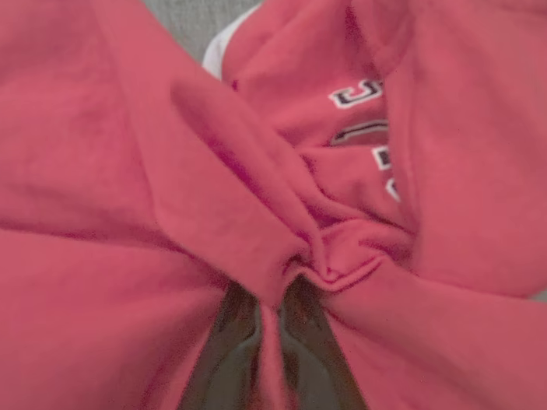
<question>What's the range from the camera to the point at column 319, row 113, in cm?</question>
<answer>approximately 9.9 cm</answer>
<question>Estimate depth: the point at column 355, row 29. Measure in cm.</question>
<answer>approximately 9.8 cm</answer>
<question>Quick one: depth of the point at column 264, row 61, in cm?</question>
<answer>approximately 9.6 cm</answer>
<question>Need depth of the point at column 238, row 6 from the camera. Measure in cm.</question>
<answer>approximately 11.5 cm</answer>
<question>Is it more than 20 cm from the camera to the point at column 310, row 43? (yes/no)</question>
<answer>no</answer>
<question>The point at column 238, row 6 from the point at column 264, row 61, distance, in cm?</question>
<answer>approximately 3.1 cm</answer>
